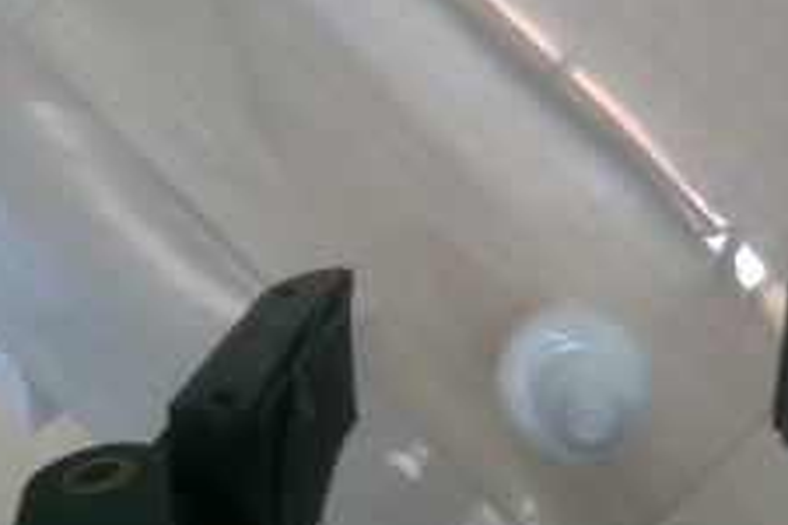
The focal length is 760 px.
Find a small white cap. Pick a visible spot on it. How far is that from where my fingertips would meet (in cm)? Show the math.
Where the fingertips would meet: pixel (556, 313), depth ≈ 11.2 cm
Small white cap: pixel (572, 365), depth ≈ 20.3 cm
Ahead = object depth − fingertip depth = 20.3 − 11.2 = 9.1 cm
Right of the fingertips ≈ 1.2 cm
Down from the fingertips ≈ 1.9 cm
Total distance = √(ahead² + right² + down²) = √(9.1² + 1.2² + 1.9²) = 9.4 cm
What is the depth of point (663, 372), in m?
0.203
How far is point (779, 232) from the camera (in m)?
0.203
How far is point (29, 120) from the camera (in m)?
0.203
